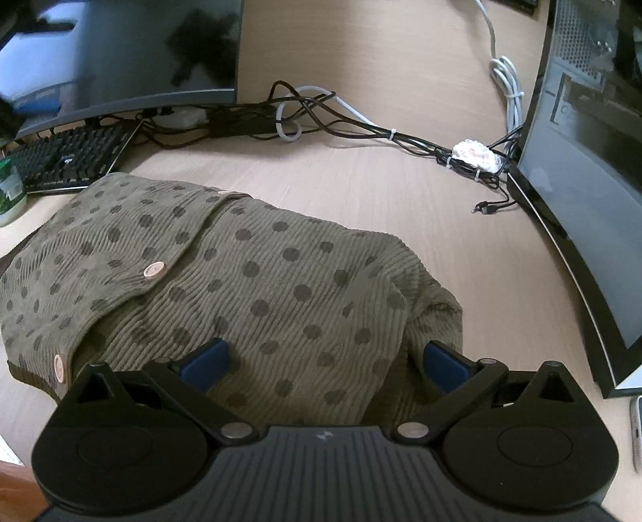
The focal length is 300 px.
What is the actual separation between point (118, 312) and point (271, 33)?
45.8 centimetres

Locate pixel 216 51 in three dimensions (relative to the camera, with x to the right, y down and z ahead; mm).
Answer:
(-110, -227, 223)

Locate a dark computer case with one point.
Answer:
(582,161)

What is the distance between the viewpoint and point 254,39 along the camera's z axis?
13.99 inches

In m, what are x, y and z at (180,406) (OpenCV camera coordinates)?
(-0.036, 0.032, 0.063)

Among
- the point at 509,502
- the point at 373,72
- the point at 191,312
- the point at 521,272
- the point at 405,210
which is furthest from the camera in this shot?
the point at 373,72

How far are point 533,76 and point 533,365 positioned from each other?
1.401 ft

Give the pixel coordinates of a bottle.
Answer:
(10, 193)

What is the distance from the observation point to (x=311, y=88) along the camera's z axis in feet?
1.22

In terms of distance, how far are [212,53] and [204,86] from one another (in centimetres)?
3.8

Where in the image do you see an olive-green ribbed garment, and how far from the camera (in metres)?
(241, 277), 0.144 metres

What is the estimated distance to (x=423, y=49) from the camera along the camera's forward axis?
1.089 ft

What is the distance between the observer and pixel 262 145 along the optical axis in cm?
38.7

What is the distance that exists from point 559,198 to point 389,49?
0.31 metres

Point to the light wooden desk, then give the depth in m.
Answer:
(401, 201), 0.301 m

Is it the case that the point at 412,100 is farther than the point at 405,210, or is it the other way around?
the point at 412,100

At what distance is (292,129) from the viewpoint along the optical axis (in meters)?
0.42

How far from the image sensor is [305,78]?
1.292ft

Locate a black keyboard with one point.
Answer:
[64, 161]

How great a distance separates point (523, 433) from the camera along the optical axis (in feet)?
0.16

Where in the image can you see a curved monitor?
[120,52]

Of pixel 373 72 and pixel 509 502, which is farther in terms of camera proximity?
pixel 373 72

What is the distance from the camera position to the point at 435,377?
0.11 metres
